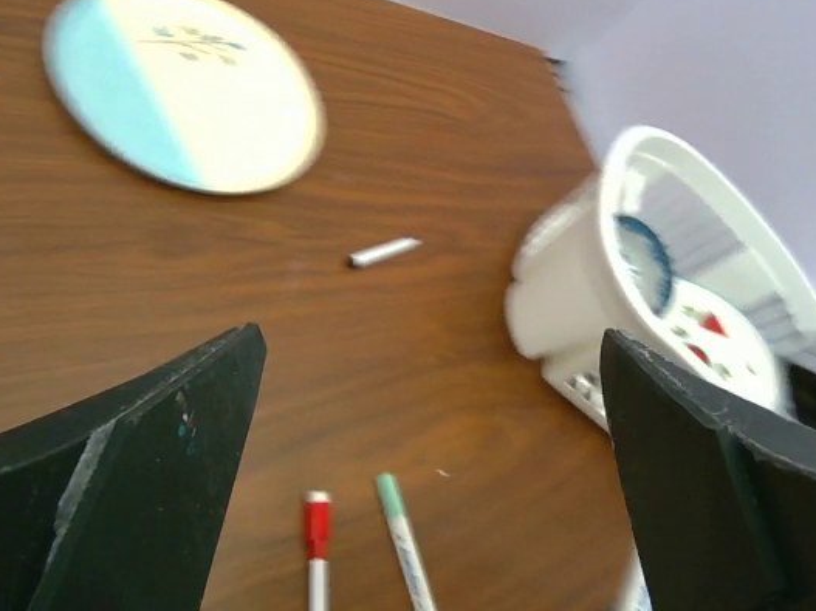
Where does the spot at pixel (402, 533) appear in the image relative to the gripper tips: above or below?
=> below
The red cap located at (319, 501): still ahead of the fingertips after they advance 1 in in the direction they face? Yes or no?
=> yes
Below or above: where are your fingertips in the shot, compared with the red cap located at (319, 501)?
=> above
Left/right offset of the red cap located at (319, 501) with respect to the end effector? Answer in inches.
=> left 3.3 in
